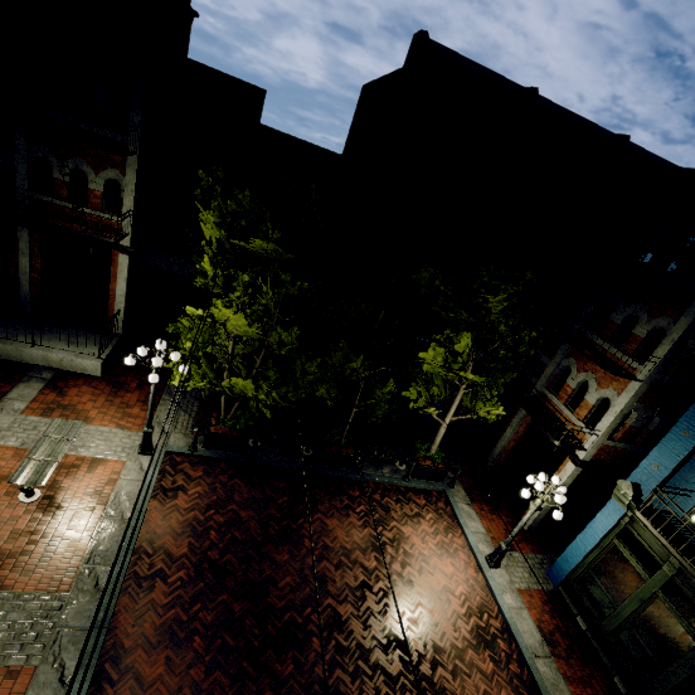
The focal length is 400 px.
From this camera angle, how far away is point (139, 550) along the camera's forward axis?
9.06 meters

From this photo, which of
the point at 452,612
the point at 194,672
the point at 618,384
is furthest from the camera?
the point at 618,384

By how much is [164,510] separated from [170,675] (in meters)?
3.82

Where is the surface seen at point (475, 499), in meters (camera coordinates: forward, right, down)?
(14.67, 4.72, 5.65)

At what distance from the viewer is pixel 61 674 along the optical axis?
21.7 feet

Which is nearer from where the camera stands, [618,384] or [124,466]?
[124,466]

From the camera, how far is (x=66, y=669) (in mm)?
6704

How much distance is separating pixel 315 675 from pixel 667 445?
399 inches

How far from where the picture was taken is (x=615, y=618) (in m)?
10.4

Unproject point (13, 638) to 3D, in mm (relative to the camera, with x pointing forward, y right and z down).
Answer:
(6830, -5921, 5171)

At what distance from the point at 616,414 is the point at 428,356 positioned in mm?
5912

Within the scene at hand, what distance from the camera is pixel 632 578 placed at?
10.4m

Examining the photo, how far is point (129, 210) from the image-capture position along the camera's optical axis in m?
13.4

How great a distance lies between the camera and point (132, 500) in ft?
32.8

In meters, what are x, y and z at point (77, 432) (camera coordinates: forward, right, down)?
(10.59, -7.21, 2.29)

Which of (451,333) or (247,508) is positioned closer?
(247,508)

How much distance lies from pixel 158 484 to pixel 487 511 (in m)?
11.0

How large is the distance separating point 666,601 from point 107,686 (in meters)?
12.3

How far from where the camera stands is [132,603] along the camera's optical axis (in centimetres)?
806

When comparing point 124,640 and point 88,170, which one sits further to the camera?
point 88,170

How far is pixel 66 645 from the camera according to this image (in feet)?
23.0

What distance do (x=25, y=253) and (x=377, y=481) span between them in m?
14.2

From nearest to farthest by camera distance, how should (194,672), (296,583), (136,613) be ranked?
(194,672), (136,613), (296,583)
